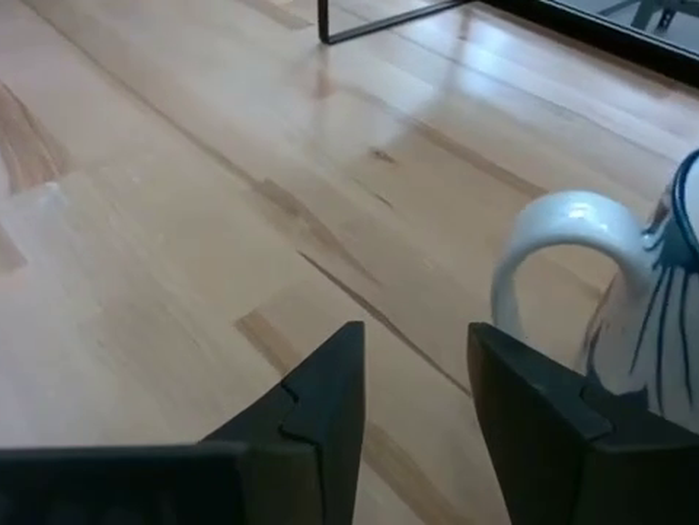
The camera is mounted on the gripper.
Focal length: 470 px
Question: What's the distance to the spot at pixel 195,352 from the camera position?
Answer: roughly 7.1 inches

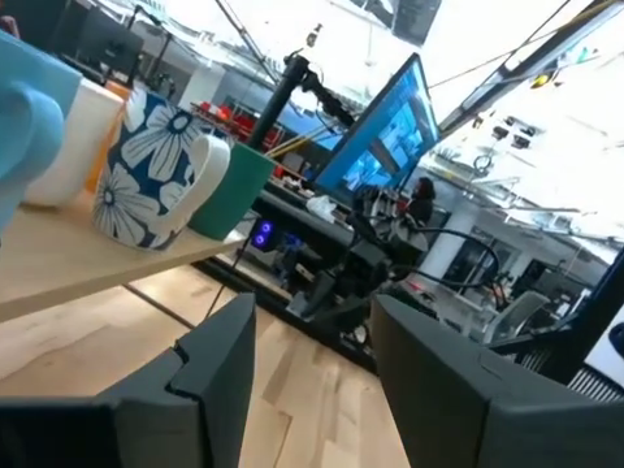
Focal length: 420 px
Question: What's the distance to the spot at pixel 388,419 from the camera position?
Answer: roughly 19.4 inches

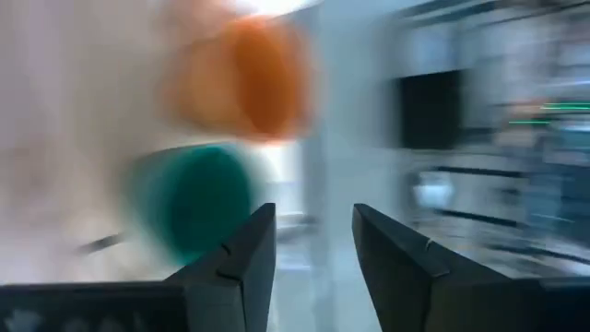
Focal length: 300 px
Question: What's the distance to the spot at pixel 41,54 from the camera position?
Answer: roughly 7.5 inches

